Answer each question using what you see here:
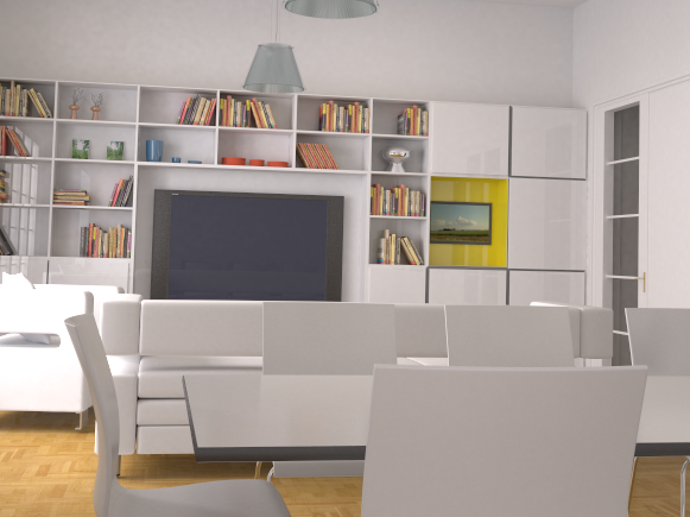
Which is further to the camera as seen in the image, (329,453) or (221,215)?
(221,215)

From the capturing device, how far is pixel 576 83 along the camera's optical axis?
32.2 ft

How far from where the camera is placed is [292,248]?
9.29 m

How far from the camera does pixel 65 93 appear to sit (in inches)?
355

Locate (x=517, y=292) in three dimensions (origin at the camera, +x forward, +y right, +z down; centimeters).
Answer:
(943, 154, 31)

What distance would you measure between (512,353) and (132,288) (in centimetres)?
555

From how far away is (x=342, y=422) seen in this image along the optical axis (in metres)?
2.41

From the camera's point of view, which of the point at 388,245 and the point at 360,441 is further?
the point at 388,245

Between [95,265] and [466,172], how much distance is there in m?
3.29

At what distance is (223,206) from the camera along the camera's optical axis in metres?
9.19

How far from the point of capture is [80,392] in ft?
20.8

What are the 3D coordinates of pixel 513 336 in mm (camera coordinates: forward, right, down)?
(3867, 617, 285)

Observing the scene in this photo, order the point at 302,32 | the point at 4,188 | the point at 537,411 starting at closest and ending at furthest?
1. the point at 537,411
2. the point at 4,188
3. the point at 302,32

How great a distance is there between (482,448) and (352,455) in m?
0.44

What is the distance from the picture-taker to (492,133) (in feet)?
30.7

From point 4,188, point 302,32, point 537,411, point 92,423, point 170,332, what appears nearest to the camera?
point 537,411

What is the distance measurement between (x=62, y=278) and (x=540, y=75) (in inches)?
186

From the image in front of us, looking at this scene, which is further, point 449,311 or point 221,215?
point 221,215

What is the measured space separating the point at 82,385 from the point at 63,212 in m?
3.03

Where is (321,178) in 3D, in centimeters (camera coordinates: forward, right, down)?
(941, -21, -71)

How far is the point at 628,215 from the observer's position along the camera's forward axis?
874 centimetres

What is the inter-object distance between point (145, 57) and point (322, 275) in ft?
8.11

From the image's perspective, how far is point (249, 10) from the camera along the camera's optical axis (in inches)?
369
